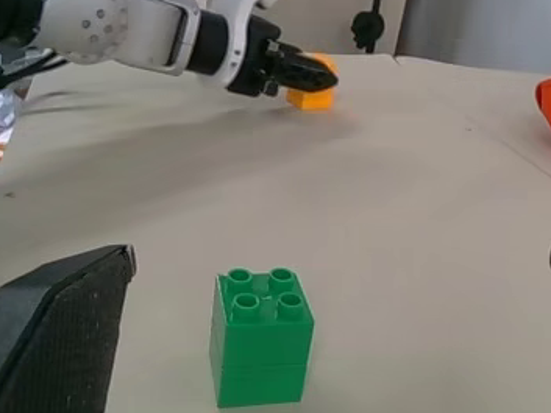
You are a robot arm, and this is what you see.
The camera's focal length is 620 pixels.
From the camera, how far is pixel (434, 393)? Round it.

Depth: 24 centimeters.

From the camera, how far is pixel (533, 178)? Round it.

Depth: 47 centimeters.

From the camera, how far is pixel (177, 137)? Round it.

Depth: 45 centimeters.

